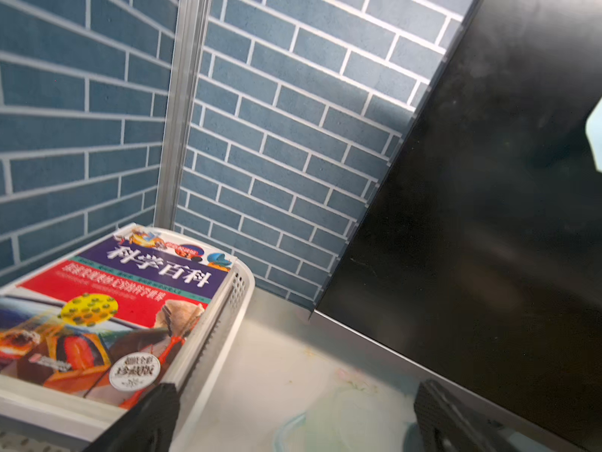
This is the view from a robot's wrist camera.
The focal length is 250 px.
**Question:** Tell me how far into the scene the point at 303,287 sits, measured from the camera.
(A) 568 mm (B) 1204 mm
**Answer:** A

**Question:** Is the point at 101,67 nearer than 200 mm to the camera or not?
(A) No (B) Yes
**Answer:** A

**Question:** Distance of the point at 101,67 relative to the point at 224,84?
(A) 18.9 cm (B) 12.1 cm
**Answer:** A

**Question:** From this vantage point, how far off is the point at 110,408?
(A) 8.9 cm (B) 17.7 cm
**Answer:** B

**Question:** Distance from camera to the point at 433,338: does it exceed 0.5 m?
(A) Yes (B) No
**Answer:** B

